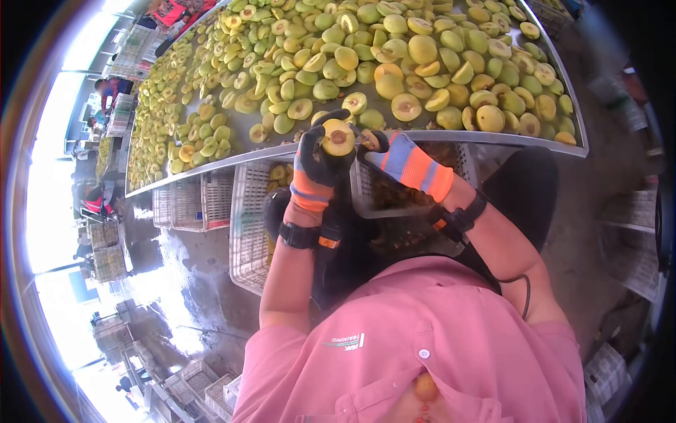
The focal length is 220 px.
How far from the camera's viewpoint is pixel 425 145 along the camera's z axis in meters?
0.701

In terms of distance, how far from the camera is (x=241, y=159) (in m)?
0.499

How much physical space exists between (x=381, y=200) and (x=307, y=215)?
0.493m

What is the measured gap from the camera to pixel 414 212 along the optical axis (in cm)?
57.4

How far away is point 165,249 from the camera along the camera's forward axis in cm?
155.1

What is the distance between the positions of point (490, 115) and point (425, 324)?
0.381m

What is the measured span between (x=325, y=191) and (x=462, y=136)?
0.901ft

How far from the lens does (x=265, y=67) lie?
442mm

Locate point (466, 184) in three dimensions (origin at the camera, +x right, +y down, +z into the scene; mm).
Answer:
(174, -56, 268)

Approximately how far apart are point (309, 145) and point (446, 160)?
23.21 inches

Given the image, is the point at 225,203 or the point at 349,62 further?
the point at 225,203

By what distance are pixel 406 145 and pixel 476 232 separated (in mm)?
160

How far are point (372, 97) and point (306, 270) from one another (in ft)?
1.293

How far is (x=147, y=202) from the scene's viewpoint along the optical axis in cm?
162.7

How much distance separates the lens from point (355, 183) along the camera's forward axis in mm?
603

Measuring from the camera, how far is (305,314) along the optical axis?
0.379 meters

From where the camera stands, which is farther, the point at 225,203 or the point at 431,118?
the point at 225,203

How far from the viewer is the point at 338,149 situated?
0.317 meters

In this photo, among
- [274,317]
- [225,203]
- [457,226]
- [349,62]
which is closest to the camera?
[457,226]

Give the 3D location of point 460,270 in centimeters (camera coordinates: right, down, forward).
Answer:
(21.4, 8.5, 34.8)

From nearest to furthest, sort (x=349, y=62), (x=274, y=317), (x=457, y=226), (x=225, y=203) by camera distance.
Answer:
(x=457, y=226)
(x=274, y=317)
(x=349, y=62)
(x=225, y=203)

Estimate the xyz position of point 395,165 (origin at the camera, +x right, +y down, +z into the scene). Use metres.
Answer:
(0.070, -0.079, 0.280)
